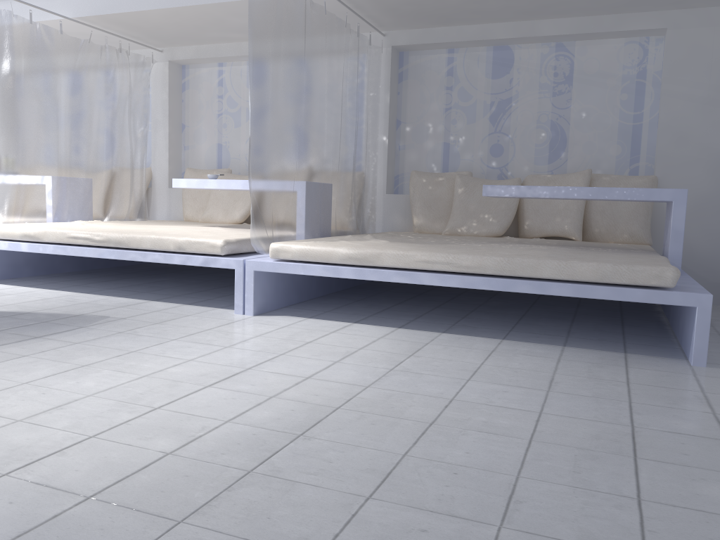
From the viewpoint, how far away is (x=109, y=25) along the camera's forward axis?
5.12 m

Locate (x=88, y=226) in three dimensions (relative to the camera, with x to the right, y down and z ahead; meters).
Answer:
(-1.82, -0.30, 4.20)

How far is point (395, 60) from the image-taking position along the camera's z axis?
5122 mm

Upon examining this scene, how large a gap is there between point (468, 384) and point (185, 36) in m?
4.45

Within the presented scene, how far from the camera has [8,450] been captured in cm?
150

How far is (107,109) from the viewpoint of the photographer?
17.3ft

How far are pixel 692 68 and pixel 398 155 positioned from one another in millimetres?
2230

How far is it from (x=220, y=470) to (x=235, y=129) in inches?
190

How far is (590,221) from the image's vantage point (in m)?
4.42

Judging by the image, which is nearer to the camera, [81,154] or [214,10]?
[214,10]

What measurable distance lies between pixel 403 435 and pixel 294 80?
2.63 metres

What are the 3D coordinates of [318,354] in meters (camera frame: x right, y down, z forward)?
(-0.17, 0.34, 2.56)

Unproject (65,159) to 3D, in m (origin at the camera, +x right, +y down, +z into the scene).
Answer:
(-2.34, -0.88, 4.96)

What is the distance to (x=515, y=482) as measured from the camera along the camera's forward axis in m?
1.42

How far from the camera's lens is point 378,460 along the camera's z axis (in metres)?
1.52

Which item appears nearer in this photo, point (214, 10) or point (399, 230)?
point (214, 10)

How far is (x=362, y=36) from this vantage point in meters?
4.60

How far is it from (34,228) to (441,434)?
324 cm

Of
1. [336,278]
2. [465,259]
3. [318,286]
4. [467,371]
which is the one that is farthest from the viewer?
[336,278]

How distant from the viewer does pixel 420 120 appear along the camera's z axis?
5178 millimetres

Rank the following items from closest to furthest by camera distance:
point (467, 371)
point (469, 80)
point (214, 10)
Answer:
point (467, 371) → point (214, 10) → point (469, 80)

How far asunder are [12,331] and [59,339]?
0.30 metres
